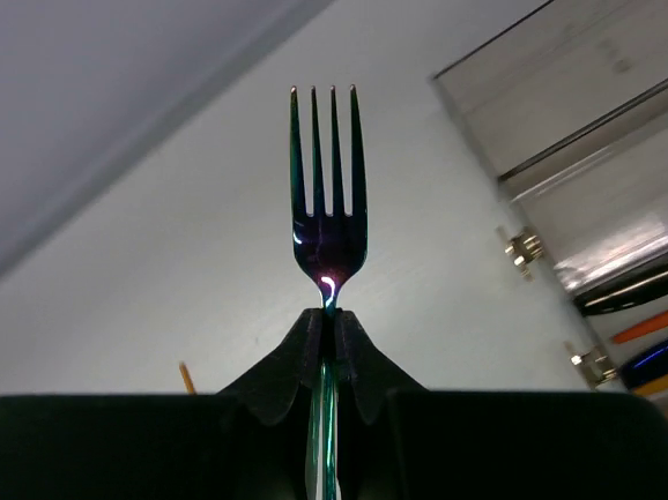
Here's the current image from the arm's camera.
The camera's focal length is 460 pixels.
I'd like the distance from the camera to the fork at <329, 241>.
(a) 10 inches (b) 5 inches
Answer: b
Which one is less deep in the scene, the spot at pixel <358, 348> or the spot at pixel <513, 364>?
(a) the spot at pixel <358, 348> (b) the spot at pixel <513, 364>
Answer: a
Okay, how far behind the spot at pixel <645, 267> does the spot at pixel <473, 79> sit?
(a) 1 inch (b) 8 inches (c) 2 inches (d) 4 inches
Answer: c
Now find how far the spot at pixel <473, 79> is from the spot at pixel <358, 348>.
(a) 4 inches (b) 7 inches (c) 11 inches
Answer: c
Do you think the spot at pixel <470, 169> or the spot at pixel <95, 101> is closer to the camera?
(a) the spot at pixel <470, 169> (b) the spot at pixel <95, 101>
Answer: a
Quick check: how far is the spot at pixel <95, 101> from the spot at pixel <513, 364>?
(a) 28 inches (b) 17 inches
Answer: b
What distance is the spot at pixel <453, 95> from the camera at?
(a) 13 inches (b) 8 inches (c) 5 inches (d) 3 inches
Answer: a
